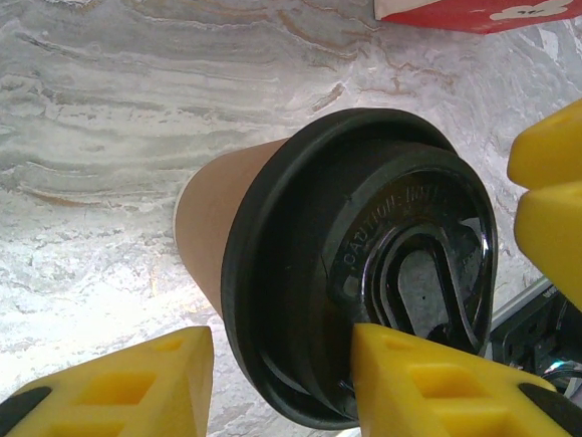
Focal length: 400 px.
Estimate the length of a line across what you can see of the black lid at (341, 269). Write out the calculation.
Actual span ≈ 7.6 cm
Opposite edges: (228, 336), (483, 186)
Apparent span = √((483 - 228)² + (336 - 186)²) = 296 px
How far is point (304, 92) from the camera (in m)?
0.202
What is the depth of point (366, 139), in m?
0.101
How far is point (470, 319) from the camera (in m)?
0.110
